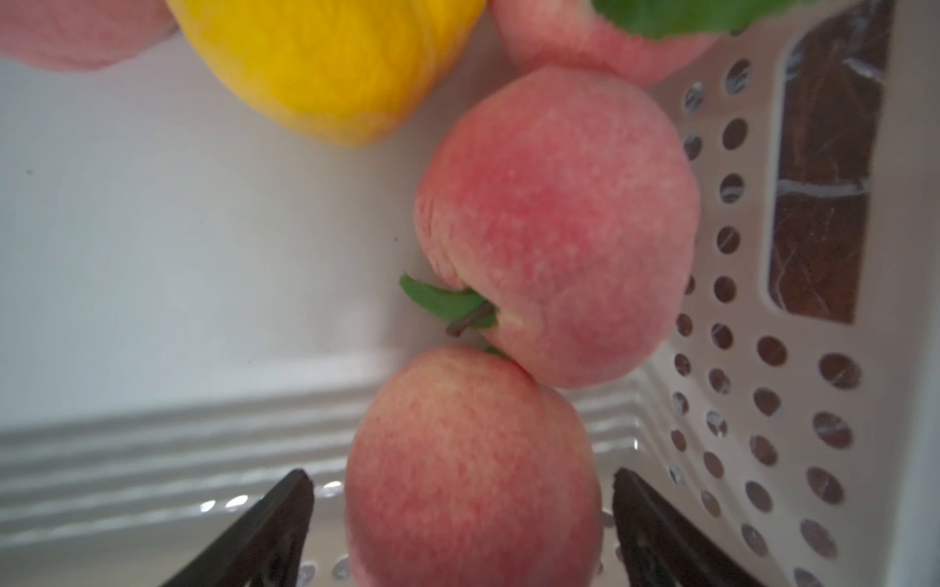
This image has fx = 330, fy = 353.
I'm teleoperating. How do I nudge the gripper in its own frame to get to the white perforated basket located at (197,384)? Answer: 10.1cm to the left, then 0.3cm up, then 3.5cm forward.
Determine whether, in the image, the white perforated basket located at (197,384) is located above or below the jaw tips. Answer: Above.
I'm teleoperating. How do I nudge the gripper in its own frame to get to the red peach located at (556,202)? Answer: 1.9cm to the right, then 7.4cm up, then 0.6cm forward.
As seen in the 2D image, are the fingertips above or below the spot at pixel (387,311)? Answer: Below.
